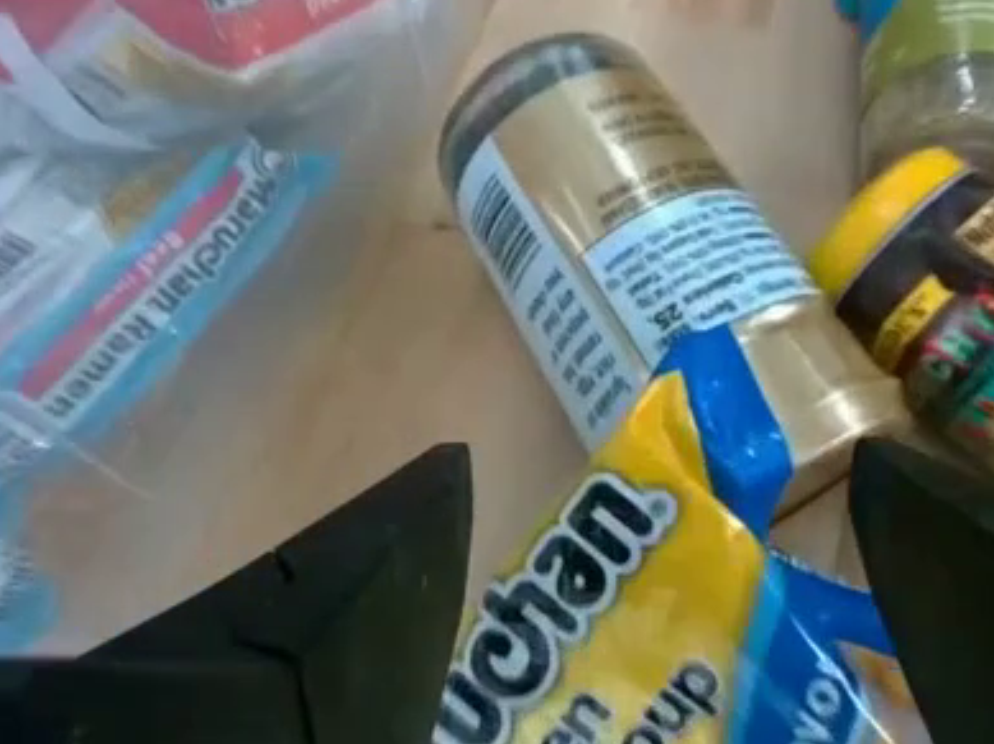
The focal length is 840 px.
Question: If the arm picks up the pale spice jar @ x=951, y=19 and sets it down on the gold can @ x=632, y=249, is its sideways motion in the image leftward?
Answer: yes

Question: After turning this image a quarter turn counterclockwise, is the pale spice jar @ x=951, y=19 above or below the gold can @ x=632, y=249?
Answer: above

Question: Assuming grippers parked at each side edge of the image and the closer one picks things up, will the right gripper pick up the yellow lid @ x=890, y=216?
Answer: yes

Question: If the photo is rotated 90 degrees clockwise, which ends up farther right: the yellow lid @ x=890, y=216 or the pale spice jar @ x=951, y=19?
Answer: the pale spice jar

